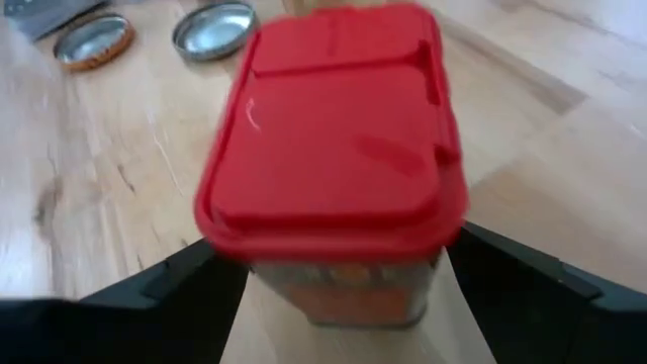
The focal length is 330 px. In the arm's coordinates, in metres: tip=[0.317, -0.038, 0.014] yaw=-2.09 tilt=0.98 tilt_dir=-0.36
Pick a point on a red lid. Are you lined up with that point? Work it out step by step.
Red lid: at (334, 185)
Spot straight below the gripper: (353, 236)
Error right in the image: about 0.004 m
Error up in the image: about -0.017 m, ignoring height (the point only appears above the landing spot because of the viewpoint)
Image right, in the arm's axes = (cos(yaw), sin(yaw)) = (cos(-2.09), sin(-2.09)) = (-0.496, -0.868)
Image up, in the arm's axes = (-sin(yaw), cos(yaw)) = (0.868, -0.496)
Move = error right * image right + error up * image up = 0.004 * (-0.496, -0.868) + (-0.017) * (0.868, -0.496) = (-0.017, 0.005) m
Target = tip + move = (0.317, -0.038) + (-0.017, 0.005) = (0.300, -0.033) m
Length of the move = sqrt((-0.017)^2 + 0.005^2) = 0.018 m
Lined up (within 0.02 m)? 0.018 < 0.02, so yes
